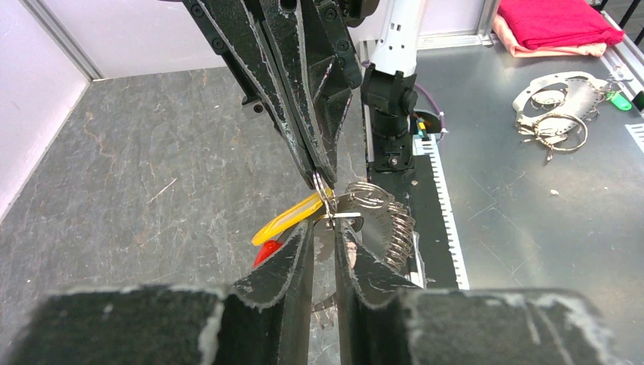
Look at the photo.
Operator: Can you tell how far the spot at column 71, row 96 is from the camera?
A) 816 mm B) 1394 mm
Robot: A
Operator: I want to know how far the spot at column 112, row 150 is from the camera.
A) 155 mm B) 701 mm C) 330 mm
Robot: B
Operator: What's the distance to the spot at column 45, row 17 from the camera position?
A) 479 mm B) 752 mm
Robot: B
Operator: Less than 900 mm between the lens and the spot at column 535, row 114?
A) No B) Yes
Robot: B
